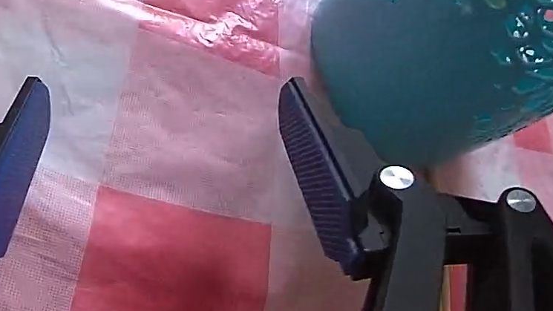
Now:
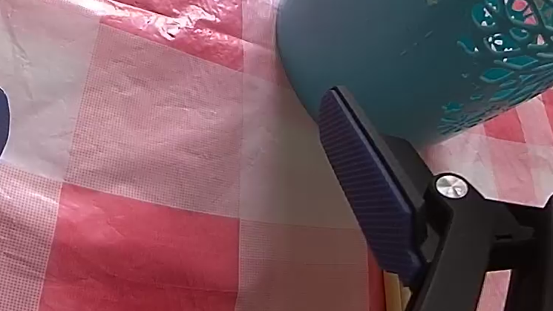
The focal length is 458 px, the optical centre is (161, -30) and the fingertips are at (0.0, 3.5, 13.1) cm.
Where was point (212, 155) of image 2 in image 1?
[246, 161]
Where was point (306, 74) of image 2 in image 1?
[341, 82]
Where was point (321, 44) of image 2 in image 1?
[356, 52]
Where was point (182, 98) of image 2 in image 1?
[218, 104]
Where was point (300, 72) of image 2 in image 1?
[335, 80]
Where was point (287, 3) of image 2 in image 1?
[323, 10]
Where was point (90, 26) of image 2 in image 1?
[129, 31]
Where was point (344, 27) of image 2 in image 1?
[380, 36]
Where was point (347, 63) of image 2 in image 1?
[382, 72]
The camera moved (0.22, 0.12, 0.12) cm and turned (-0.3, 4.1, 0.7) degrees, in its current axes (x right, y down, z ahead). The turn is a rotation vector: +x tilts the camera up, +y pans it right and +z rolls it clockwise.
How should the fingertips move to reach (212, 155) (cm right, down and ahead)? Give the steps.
Same point in image 1: (246, 161)
Lens distortion: too large to triangulate
Depth by eye ≈ 13.9 cm
Right of the camera ≈ 1.7 cm
Down from the camera ≈ 6.0 cm
From the fingertips = (right, down, depth) − fingertips = (1.7, 6.0, 13.9) − (0.0, 3.5, 13.1) = (1.7, 2.5, 0.8) cm
Between the fingers? no
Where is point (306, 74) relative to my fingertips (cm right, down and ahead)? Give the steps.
Same point in image 1: (341, 82)
Lens distortion: too large to triangulate
Depth by eye ≈ 16.6 cm
Right of the camera ≈ 5.6 cm
Down from the camera ≈ 4.0 cm
From the fingertips = (right, down, depth) − fingertips = (5.6, 4.0, 16.6) − (0.0, 3.5, 13.1) = (5.6, 0.5, 3.5) cm
Between the fingers? no
